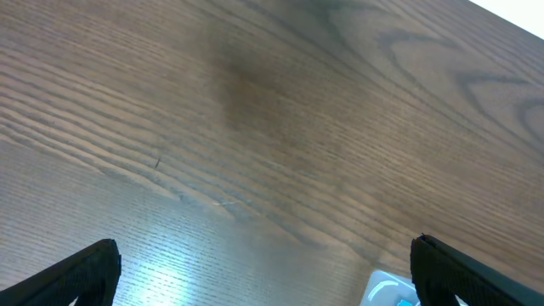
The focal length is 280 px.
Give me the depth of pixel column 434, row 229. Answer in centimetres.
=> 32.9 cm
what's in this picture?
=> a brown wood-grain surface with two black gripper fingers at the bottom, part of a pale-edged item with some bright blue at the lower right, and a white patch in the top right corner.
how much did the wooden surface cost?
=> can't tell from the photo
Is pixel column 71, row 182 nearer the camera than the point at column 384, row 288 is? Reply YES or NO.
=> YES
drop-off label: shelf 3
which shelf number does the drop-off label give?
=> shelf 3
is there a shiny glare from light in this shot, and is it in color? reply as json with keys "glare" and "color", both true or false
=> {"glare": true, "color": true}
